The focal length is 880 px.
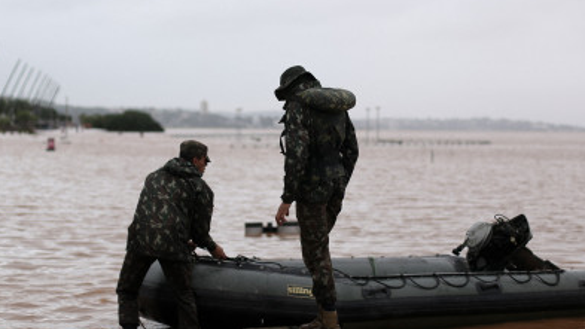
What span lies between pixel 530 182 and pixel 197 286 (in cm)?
3213

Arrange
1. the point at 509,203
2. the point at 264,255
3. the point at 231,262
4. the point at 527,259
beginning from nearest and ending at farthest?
the point at 231,262
the point at 527,259
the point at 264,255
the point at 509,203

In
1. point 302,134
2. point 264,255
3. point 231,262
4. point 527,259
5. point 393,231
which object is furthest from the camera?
point 393,231

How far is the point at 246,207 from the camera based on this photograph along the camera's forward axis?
2452 cm

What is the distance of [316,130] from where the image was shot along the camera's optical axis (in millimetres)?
7261

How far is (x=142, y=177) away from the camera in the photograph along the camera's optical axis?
124 ft

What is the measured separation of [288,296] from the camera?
8.40 metres

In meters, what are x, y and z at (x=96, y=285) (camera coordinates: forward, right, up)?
(11.78, -2.62, -1.61)

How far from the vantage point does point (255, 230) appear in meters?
18.0

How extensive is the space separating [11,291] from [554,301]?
6587mm

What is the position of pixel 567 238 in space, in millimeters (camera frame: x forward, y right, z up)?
(17836, 5485, -1480)

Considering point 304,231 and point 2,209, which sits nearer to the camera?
point 304,231

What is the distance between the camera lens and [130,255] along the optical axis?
8.19 m

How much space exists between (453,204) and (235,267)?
732 inches

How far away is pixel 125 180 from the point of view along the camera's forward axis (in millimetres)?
35206

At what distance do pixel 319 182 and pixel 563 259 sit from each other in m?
8.93

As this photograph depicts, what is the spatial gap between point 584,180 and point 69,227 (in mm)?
27485

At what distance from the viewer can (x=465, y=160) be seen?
226ft

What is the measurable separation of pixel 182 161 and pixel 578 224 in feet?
48.4

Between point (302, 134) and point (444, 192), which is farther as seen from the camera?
point (444, 192)

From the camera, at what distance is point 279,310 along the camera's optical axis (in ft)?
27.6

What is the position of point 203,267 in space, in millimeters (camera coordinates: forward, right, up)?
(8622, -870, -1000)

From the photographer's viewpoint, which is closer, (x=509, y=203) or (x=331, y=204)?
(x=331, y=204)
